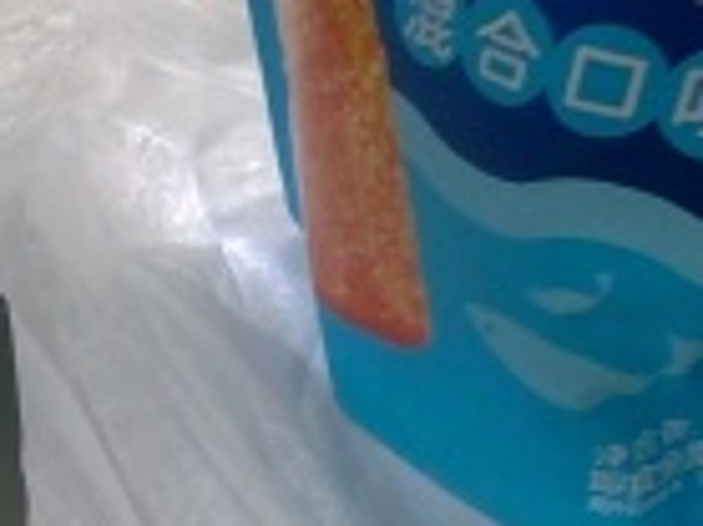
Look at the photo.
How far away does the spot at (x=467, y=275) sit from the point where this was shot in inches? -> Looks like 7.0 inches.
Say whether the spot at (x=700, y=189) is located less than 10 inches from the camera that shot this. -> Yep.
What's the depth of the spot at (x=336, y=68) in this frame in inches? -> I'd estimate 7.4 inches.
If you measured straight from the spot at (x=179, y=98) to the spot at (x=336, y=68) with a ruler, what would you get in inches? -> Close to 6.7 inches.
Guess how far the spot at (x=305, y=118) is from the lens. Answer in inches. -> It's about 8.1 inches away.
